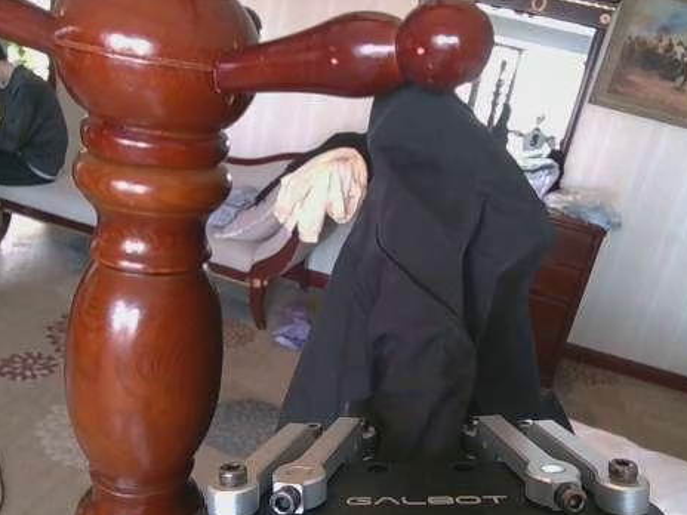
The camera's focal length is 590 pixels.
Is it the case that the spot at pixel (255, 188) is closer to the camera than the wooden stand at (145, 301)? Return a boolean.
False

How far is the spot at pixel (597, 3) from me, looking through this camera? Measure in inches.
110.8 inches

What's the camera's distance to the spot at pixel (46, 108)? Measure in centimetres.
308.0 centimetres

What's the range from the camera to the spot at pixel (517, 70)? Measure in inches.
118.2 inches

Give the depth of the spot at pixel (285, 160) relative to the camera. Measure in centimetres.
348.7 centimetres

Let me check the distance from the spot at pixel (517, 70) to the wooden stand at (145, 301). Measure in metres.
3.059 metres

